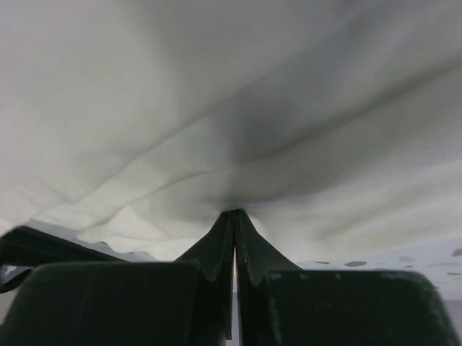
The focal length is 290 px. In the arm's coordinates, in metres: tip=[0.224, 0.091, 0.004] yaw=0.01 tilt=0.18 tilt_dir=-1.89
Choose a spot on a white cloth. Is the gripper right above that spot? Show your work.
White cloth: pixel (154, 115)
Going straight down, the gripper lands at: (234, 201)
Offset right in the picture ≈ -0.029 m
Offset up in the picture ≈ 0.060 m
Picture right, in the arm's axes = (cos(yaw), sin(yaw)) = (cos(0.01), sin(0.01)) = (1.000, 0.010)
Picture up, in the arm's axes = (-sin(yaw), cos(yaw)) = (-0.010, 1.000)
Move = offset right × picture right + offset up × picture up = -0.029 × (1.000, 0.010) + 0.060 × (-0.010, 1.000) = (-0.030, 0.060) m
Target = tip + move = (0.224, 0.091) + (-0.030, 0.060) = (0.194, 0.151) m
Length of the move = √((-0.030)² + 0.060²) = 0.067 m
Lined up (within 0.02 m)? 0.067 ≥ 0.02, so no
